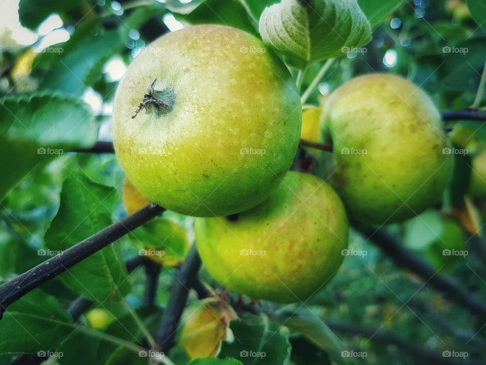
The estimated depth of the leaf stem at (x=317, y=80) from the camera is 10.8 inches.
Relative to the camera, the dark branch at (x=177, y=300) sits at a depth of 10.9 inches.
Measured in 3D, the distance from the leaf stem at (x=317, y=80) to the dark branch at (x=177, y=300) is 4.9 inches.
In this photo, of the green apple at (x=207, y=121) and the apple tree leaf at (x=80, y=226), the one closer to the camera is the green apple.
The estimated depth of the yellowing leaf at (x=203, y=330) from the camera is 11.9 inches.
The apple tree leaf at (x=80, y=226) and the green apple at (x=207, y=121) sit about 3.0 inches from each other.
